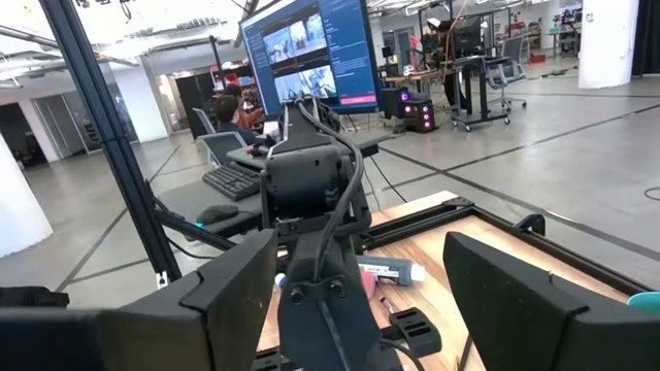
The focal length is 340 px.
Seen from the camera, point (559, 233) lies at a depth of 2.16 m.
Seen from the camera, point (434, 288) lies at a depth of 0.63 m.
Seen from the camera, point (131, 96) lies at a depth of 5.13 m.
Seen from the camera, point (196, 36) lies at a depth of 5.01 m.
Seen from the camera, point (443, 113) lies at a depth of 5.41 m.
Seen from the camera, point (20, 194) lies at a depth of 3.56 m.
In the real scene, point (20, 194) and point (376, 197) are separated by 3.78 m, point to point.
